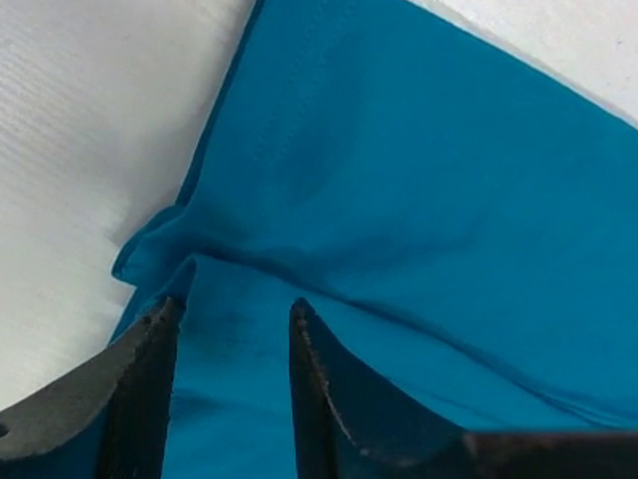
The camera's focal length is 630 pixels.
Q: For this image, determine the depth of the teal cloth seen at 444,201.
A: 192 millimetres.
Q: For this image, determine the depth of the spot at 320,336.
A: 124 millimetres.
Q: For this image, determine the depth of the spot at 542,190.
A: 198 millimetres.
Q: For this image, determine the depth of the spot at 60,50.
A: 155 millimetres.
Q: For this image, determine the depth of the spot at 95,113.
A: 163 millimetres.
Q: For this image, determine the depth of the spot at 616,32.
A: 189 millimetres.
